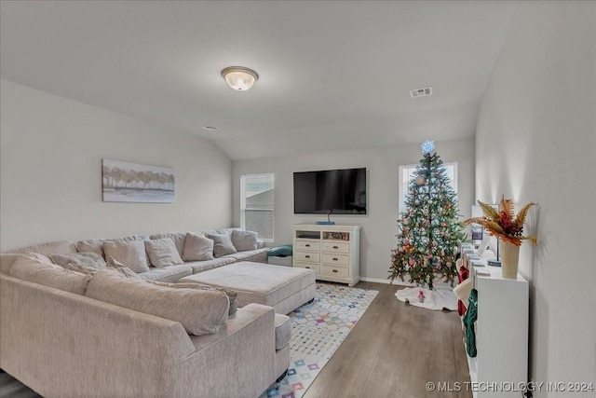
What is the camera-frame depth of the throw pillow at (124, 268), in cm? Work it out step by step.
Edges: (106, 260), (143, 279)
Actual size across the view ~ 32.1 cm
Apparent size = sqrt((143 - 106)**2 + (279 - 260)**2) = 42 px
Focal length ~ 290 px
Distance from the camera = focal length * actual size / apparent size = 290 * 32.1 / 42 = 221.6 cm
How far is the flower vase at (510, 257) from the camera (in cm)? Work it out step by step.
Edges: (510, 242), (507, 278)
Actual size across the view ~ 21.4 cm
Apparent size = sqrt((510 - 507)**2 + (278 - 242)**2) = 36 px
Distance from the camera = focal length * actual size / apparent size = 290 * 21.4 / 36 = 172.4 cm
